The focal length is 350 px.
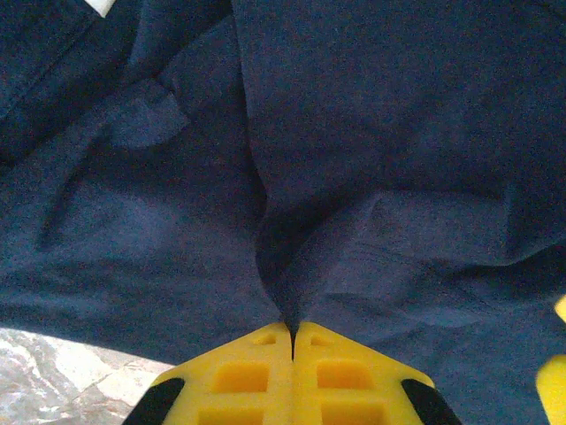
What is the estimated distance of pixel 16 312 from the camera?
12.9 cm

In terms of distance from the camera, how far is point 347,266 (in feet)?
0.491

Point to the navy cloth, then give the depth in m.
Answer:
(265, 177), 0.130 m

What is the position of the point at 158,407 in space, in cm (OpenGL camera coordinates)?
(-2.0, -3.1, -5.5)

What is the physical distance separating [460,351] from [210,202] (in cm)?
16.7

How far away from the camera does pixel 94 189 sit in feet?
0.360

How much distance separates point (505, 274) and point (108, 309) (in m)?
0.171

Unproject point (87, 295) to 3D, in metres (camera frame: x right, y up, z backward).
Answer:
(-0.078, -0.032, -0.134)

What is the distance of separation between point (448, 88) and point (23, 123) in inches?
6.04

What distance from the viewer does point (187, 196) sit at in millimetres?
126

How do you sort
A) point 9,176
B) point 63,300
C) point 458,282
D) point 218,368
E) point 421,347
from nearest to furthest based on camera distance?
point 218,368, point 9,176, point 63,300, point 458,282, point 421,347

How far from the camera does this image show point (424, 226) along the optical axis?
14.1 cm

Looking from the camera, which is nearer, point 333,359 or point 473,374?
point 333,359

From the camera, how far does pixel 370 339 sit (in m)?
0.177

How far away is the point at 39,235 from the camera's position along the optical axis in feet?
0.352

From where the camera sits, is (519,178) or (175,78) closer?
(175,78)

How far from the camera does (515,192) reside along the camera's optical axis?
0.153 m

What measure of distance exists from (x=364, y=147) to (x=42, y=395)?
0.175 m
